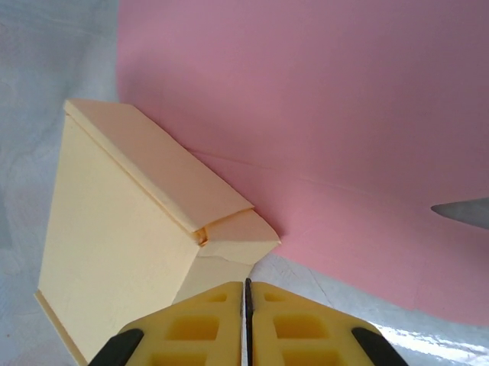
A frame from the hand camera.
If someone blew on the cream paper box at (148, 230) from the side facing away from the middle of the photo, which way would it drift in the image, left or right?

right

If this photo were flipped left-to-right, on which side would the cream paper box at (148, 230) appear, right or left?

right

